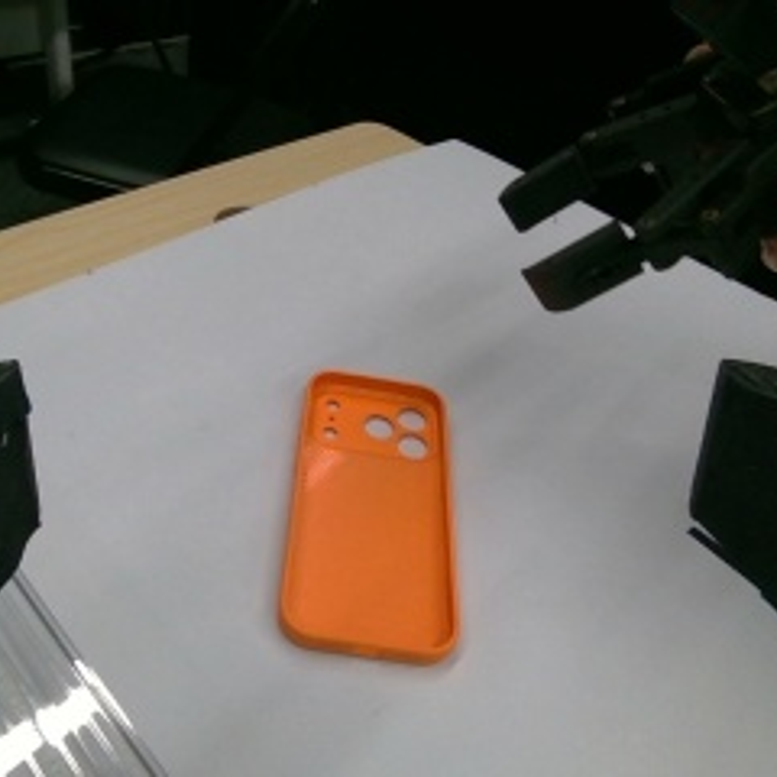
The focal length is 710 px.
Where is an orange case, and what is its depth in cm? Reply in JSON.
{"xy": [370, 584], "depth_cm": 30.6}
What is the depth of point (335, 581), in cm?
30.5
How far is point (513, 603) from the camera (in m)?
0.311
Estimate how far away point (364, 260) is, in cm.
48.9
